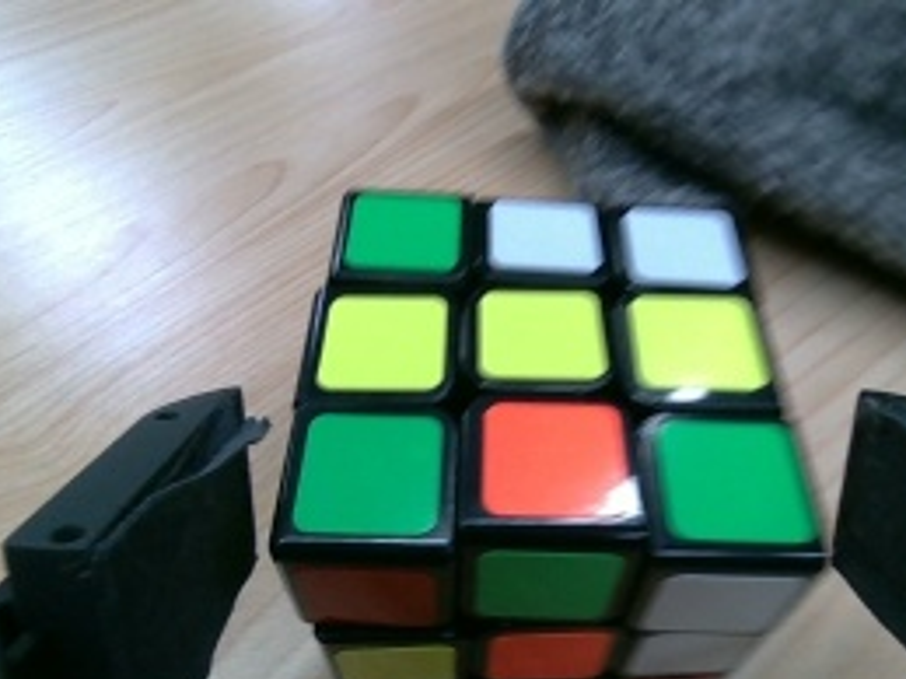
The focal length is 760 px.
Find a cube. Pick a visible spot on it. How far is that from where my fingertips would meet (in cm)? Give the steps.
Where the fingertips would meet: pixel (533, 470), depth ≈ 11.4 cm
Cube: pixel (540, 435), depth ≈ 7.5 cm
Forward = object depth - fingertip depth = 7.5 - 11.4 = -3.9 cm
Right of the fingertips ≈ -0.2 cm
Down from the fingertips ≈ -0.6 cm
Total distance = √(forward² + right² + down²) = √((-3.9)² + (-0.2)² + (-0.6)²) = 4.0 cm
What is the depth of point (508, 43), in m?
0.20
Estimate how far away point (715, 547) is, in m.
0.07
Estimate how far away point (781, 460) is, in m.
0.07
